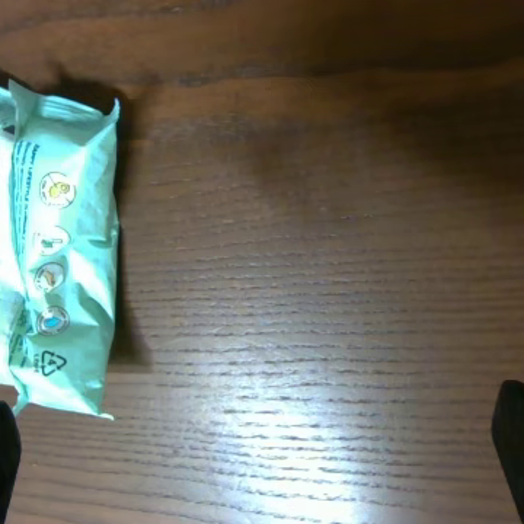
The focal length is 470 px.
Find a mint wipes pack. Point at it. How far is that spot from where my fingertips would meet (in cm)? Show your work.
Where the fingertips would meet: pixel (242, 433), depth ≈ 9.5 cm
Mint wipes pack: pixel (32, 216), depth ≈ 16.7 cm
Forward = object depth - fingertip depth = 16.7 - 9.5 = 7.2 cm
Right of the fingertips ≈ -7.4 cm
Down from the fingertips ≈ -5.0 cm
Straight-line distance = √(forward² + right² + down²) = √(7.2² + (-7.4)² + (-5.0)²) = 11.5 cm
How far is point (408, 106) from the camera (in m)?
0.160
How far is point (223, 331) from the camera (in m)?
0.188
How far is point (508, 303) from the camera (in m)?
0.162
